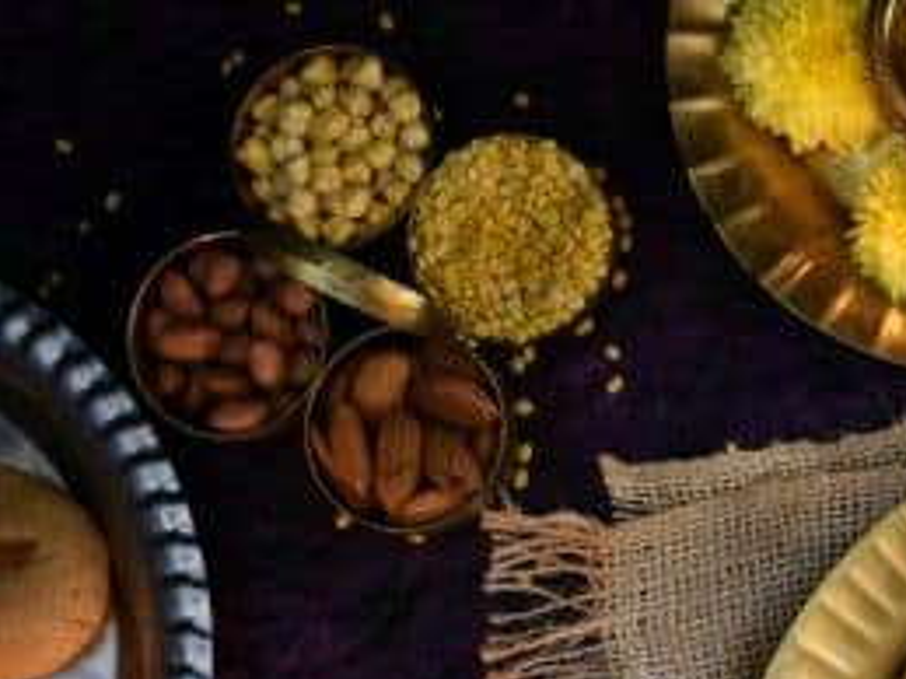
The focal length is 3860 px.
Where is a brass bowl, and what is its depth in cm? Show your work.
Position in the image: (138, 362)
Opposite edges: (155, 264), (267, 435)
Apparent size = sqrt((267 - 155)**2 + (435 - 264)**2) = 204 px
Actual size ~ 4.6 cm
Distance from the camera = focal length * actual size / apparent size = 3860 * 4.6 / 204 = 87.0 cm
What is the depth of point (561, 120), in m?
0.883
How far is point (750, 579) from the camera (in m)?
0.871
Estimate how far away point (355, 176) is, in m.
0.870
